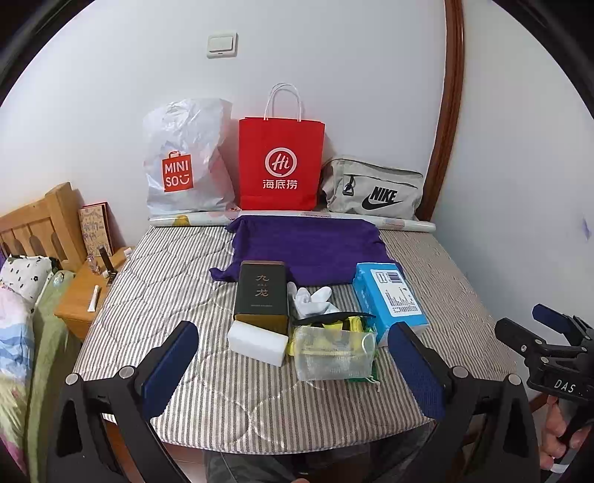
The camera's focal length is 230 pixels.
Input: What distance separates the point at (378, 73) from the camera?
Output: ~20.5 inches
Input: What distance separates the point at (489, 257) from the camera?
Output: ~21.0 inches
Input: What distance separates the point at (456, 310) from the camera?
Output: ~16.4 inches
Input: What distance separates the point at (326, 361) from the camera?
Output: ~10.8 inches
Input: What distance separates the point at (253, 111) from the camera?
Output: ~22.6 inches
